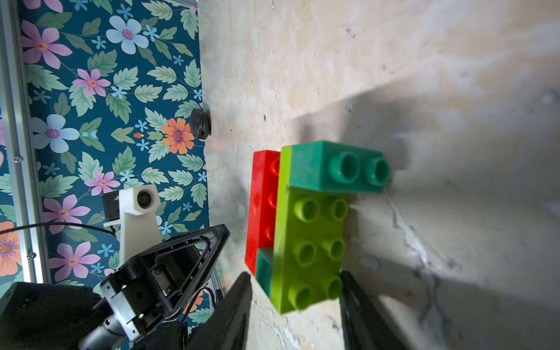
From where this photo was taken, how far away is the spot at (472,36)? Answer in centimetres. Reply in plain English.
It's roughly 5 centimeters from the lens.
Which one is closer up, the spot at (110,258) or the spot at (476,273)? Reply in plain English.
Looks like the spot at (476,273).
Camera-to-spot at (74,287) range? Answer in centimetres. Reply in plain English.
About 21 centimeters from the camera.
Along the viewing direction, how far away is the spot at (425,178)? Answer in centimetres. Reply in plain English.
That's 7 centimeters.
